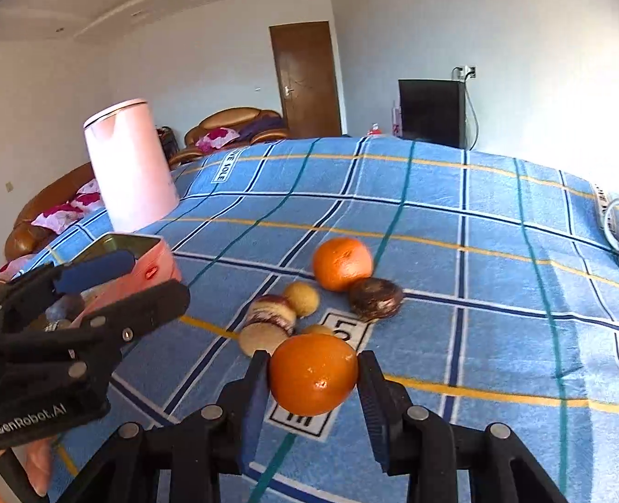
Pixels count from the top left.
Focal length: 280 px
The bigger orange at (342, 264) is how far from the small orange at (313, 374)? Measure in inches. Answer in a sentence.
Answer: The small orange at (313, 374) and the bigger orange at (342, 264) sit about 4.5 in from each other.
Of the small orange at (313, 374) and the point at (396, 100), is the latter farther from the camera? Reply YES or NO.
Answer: YES
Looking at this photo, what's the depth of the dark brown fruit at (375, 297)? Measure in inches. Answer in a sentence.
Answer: In this image, the depth of the dark brown fruit at (375, 297) is roughly 7.0 in.
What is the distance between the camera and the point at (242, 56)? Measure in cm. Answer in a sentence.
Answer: From the lens, the point at (242, 56) is about 336.9 cm away.
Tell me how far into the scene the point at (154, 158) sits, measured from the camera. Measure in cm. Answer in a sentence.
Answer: The distance from the camera to the point at (154, 158) is 40.2 cm.
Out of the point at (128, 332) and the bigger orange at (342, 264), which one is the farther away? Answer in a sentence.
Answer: Between the point at (128, 332) and the bigger orange at (342, 264), the greater distance from the camera belongs to the bigger orange at (342, 264).
